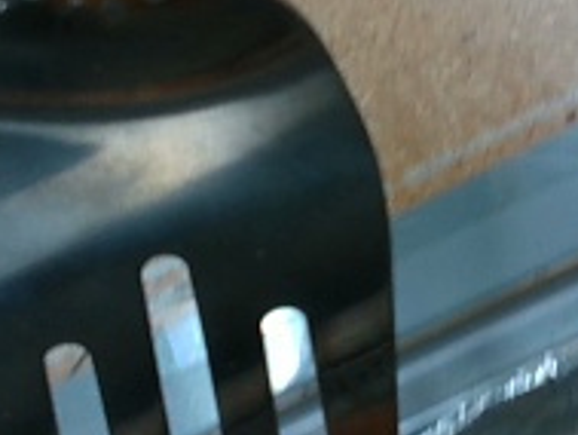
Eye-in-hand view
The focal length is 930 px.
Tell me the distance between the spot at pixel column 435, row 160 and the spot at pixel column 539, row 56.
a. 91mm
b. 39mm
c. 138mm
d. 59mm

b

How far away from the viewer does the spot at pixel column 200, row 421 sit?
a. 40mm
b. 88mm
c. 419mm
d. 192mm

d

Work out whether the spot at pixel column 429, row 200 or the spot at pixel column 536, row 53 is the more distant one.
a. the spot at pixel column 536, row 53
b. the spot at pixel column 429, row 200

a

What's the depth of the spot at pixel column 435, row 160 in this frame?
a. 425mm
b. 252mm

b

